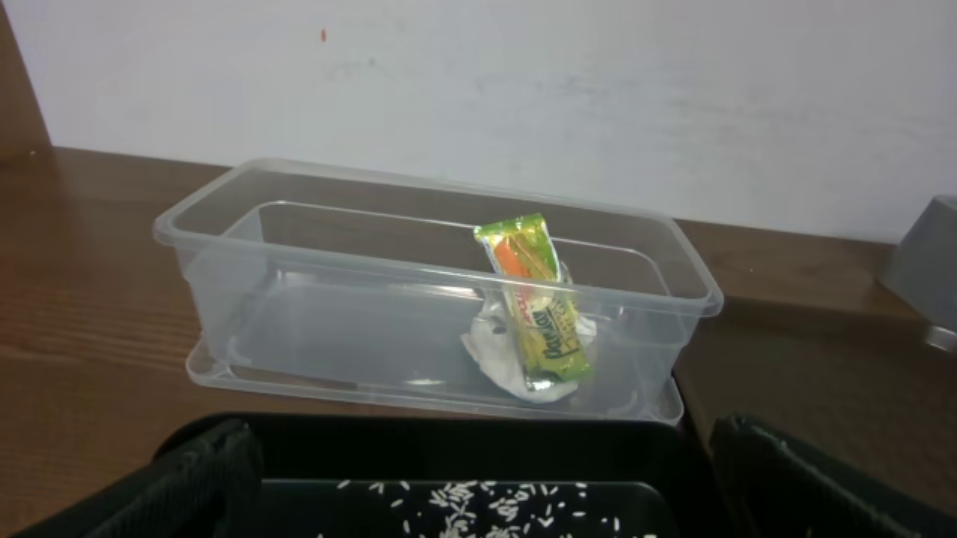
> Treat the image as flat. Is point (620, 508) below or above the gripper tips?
below
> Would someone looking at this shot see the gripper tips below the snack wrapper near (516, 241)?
yes
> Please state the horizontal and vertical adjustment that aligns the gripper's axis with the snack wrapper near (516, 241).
right: 1.0 in / down: 2.7 in
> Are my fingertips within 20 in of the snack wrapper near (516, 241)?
yes
